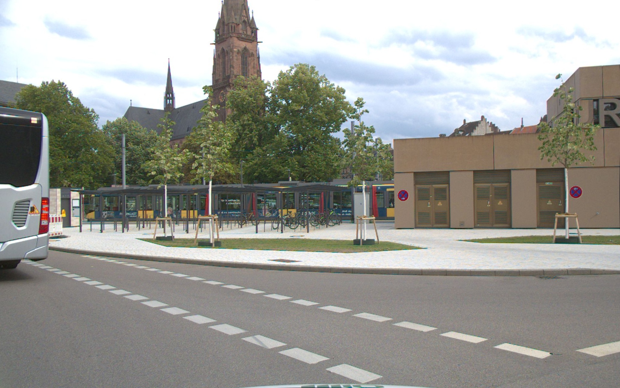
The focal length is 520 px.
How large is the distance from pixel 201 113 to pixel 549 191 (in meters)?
17.4

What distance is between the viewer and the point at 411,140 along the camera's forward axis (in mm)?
27521

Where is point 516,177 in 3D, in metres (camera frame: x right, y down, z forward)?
(10.15, -0.63, 26.26)

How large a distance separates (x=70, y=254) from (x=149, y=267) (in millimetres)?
5561

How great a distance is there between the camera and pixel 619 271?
436 inches

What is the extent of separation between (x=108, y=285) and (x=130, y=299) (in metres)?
1.79

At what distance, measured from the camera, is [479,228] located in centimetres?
2594

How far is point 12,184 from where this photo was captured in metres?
9.66

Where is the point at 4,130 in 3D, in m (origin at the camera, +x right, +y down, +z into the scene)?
(-5.74, -1.06, 9.62)

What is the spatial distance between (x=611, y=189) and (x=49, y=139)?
2456cm

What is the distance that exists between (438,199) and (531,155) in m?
4.99

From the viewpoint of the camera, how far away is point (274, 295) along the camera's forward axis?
8.37m

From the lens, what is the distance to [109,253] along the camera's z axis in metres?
15.8

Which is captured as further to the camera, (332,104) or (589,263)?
(332,104)

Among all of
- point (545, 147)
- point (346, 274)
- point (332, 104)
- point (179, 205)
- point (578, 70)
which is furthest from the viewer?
point (332, 104)

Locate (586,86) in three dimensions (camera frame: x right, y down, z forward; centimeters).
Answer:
(1325, -482, 2541)

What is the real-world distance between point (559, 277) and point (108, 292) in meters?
8.58

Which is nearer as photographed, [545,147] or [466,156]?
[545,147]

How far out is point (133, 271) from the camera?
11.8 m

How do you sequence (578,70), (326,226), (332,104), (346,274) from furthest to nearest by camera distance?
(332,104), (326,226), (578,70), (346,274)

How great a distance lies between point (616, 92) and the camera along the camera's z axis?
25.1m

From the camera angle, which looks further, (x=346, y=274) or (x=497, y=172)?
(x=497, y=172)

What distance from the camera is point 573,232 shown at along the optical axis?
22899 mm
